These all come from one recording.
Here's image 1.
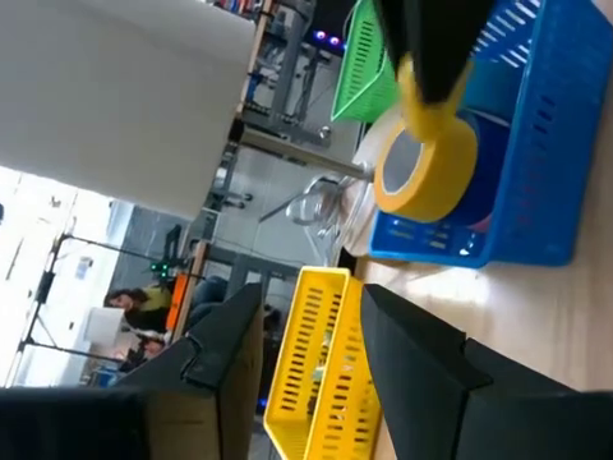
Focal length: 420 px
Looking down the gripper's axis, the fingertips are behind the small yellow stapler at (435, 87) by 87 millimeters.
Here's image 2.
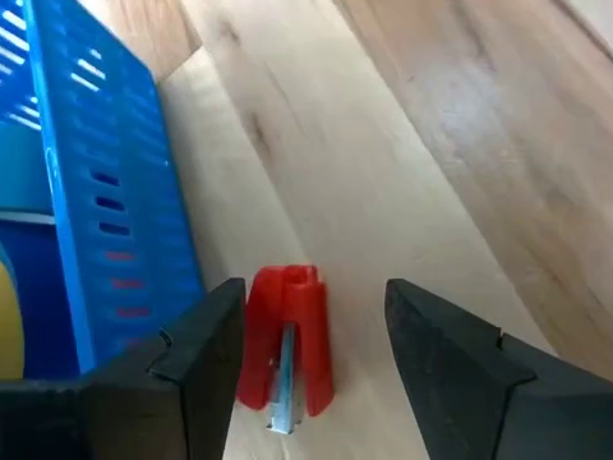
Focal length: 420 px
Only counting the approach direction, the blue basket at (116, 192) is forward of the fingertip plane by 10 millimeters.
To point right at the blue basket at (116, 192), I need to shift 54 millimeters left and 29 millimeters up.
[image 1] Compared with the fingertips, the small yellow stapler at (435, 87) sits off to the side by 52 millimeters right.
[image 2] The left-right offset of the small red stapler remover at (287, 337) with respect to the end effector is 9 millimeters left.
